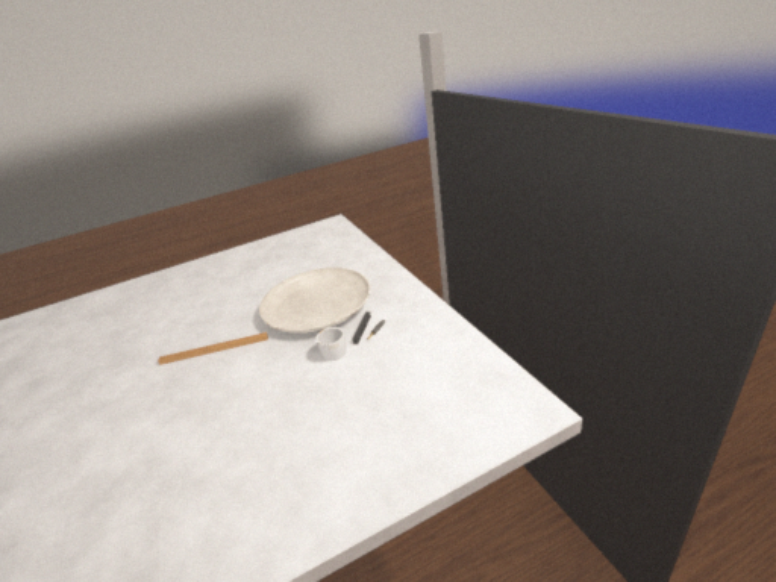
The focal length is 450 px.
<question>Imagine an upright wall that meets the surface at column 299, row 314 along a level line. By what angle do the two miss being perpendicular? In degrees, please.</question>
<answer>0</answer>
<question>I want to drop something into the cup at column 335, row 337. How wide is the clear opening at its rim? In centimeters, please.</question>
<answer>4.1</answer>
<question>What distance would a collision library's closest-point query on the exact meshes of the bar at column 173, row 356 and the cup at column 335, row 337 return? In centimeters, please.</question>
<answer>12.5</answer>
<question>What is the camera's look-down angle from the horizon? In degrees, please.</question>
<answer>32</answer>
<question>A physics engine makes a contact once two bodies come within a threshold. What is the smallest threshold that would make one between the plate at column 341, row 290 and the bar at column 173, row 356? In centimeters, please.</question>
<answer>1.3</answer>
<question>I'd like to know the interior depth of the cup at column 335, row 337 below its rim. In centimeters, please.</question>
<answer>3.4</answer>
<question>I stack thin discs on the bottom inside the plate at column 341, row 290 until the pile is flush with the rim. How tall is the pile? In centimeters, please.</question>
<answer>2.0</answer>
